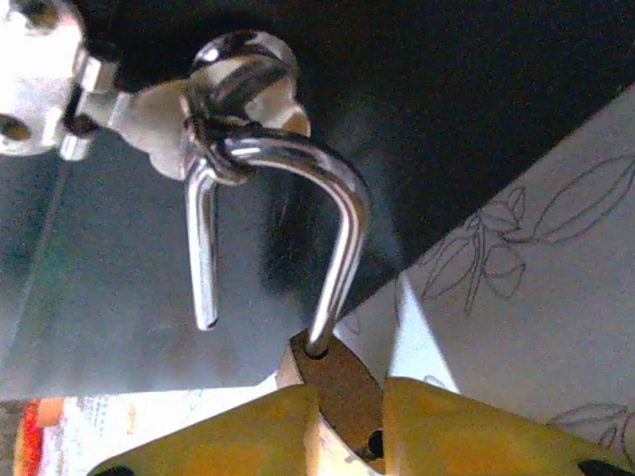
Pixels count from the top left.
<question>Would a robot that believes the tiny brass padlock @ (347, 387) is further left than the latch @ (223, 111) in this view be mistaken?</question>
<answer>Yes</answer>
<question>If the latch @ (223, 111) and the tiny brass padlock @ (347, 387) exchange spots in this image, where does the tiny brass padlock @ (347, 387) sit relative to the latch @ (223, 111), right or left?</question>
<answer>Left</answer>
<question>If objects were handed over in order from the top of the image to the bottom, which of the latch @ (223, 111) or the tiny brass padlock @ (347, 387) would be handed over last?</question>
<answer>The tiny brass padlock</answer>
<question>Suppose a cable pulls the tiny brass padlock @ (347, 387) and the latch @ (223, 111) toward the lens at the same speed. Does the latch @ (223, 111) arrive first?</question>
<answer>Yes</answer>
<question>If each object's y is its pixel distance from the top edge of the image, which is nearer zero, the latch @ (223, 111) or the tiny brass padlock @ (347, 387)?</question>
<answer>The latch</answer>
